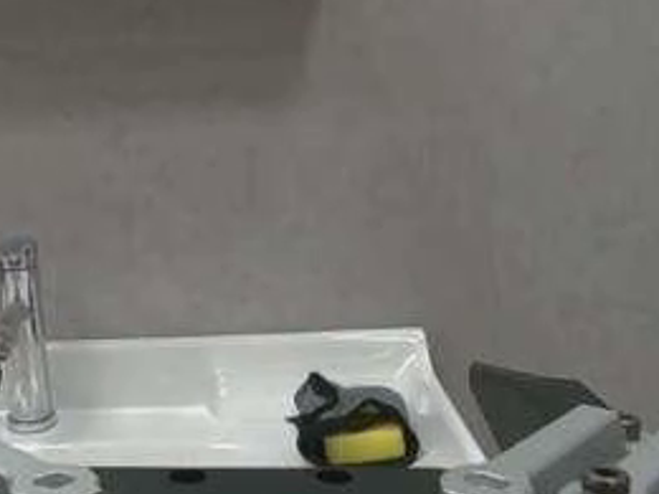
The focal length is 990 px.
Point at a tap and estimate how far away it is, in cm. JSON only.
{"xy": [16, 310], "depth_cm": 97.2}
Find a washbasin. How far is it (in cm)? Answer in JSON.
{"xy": [117, 424], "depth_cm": 99.8}
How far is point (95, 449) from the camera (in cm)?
94.5
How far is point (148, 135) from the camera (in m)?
1.05
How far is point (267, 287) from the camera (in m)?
1.05
